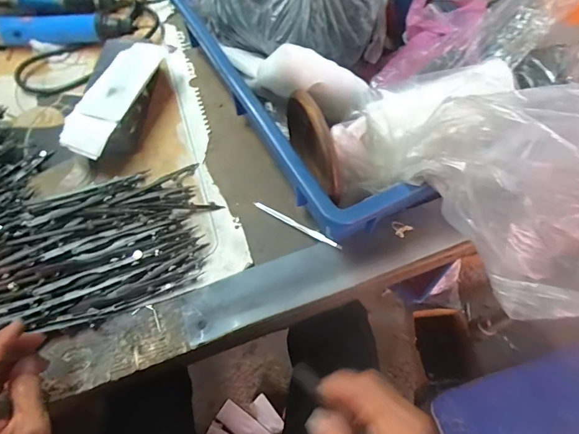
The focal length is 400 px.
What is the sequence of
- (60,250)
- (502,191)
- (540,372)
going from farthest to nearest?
(540,372) → (60,250) → (502,191)

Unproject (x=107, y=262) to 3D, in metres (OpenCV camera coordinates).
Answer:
(-0.172, 0.043, 0.375)

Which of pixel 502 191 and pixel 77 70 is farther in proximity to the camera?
pixel 77 70

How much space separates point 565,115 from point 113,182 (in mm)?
399

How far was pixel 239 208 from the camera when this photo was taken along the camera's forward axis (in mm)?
435

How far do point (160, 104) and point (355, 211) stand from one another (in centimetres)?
30.1

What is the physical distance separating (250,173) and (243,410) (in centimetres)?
65.7

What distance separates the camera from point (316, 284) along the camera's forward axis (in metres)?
0.39

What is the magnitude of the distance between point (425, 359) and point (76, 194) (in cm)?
98.7

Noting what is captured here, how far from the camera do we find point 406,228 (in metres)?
0.41

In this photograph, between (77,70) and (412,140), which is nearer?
(412,140)

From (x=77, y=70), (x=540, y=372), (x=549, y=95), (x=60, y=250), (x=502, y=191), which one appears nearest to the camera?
(x=502, y=191)

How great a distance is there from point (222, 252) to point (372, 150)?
17.7 centimetres

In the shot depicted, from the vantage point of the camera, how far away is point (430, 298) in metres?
1.04

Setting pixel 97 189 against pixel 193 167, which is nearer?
pixel 97 189

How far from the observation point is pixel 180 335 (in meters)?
0.37

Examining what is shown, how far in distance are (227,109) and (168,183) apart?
133 millimetres

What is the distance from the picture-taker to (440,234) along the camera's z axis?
40.7 centimetres

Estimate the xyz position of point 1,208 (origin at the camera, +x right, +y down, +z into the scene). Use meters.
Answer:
(-0.280, -0.009, 0.385)

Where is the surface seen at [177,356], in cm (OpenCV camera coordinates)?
(-10.1, 12.7, 36.2)

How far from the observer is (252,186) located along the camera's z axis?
17.67 inches

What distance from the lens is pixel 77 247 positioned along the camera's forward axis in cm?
37.3

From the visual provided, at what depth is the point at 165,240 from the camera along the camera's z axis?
398 mm
